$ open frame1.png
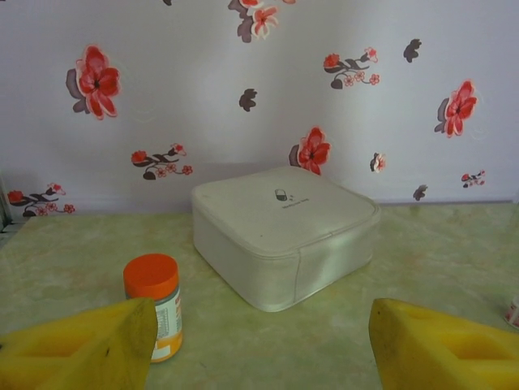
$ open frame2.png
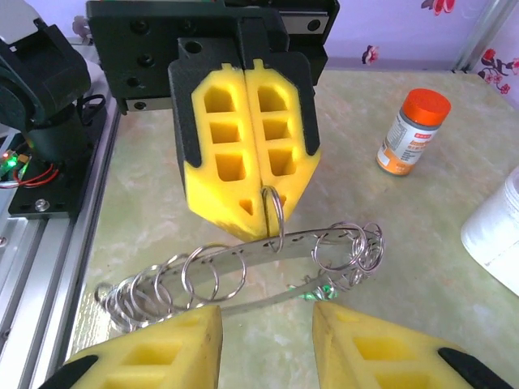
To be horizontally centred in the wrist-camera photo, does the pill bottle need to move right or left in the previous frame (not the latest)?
right
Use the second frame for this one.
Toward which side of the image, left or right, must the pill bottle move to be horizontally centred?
left
